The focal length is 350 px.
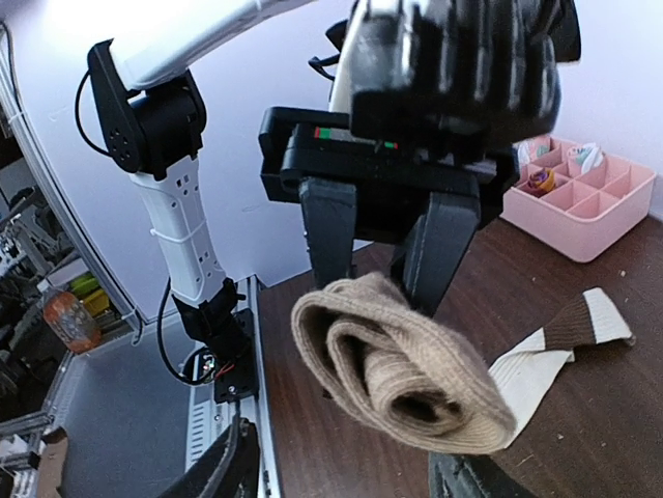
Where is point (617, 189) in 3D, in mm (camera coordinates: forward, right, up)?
(471, 491, 100)

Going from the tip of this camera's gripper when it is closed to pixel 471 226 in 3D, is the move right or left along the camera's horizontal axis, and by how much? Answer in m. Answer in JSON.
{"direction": "right", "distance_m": 0.045}

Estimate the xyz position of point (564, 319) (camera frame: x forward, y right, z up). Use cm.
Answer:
(35.3, 27.1, -8.6)

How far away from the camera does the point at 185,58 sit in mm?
219

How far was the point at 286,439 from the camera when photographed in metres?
0.376

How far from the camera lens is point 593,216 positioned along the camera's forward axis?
1.501 ft

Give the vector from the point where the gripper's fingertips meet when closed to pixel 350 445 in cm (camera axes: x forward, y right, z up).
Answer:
(25.5, 1.4, -16.5)

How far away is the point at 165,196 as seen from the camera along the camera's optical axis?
1.070ft

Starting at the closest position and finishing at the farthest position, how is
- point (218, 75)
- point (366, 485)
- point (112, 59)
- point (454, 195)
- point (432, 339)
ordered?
point (432, 339), point (454, 195), point (112, 59), point (366, 485), point (218, 75)

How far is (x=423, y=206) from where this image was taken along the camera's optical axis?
0.120 meters

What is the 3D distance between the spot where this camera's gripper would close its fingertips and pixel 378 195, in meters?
0.080

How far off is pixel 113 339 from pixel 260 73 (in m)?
0.660

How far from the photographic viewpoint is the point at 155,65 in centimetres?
22.1

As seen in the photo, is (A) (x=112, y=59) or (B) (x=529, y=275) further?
(B) (x=529, y=275)

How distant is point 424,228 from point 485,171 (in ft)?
0.115

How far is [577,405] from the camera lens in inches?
11.13

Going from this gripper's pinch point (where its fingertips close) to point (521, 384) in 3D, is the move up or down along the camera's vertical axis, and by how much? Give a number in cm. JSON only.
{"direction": "down", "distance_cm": 9.6}

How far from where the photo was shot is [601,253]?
436 millimetres

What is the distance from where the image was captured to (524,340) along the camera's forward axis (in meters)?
0.359

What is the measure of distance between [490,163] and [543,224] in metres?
0.449

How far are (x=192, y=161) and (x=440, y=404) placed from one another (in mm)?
341

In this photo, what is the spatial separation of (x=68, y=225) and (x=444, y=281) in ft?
2.362

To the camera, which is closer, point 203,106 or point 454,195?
point 454,195

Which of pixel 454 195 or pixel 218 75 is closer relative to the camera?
pixel 454 195

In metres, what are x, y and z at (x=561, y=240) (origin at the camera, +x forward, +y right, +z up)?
(0.451, 0.336, 0.010)

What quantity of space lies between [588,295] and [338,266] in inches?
15.70

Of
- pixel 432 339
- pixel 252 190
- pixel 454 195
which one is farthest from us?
pixel 252 190
